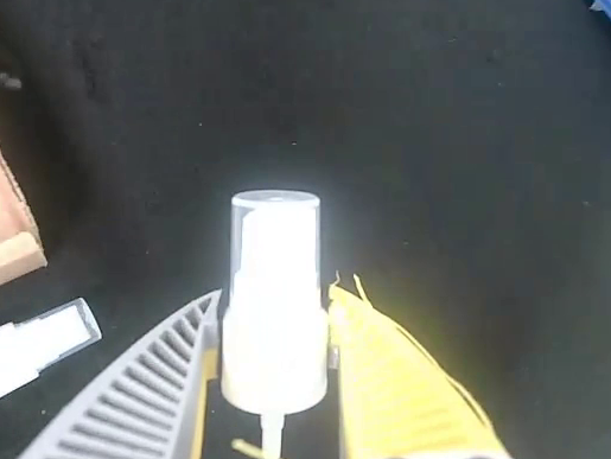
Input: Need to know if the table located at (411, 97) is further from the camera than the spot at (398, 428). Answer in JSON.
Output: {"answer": true}
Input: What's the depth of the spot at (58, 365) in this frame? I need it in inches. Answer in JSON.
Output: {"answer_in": 8.5}
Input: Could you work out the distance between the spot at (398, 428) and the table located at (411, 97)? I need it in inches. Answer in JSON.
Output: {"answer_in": 9.9}
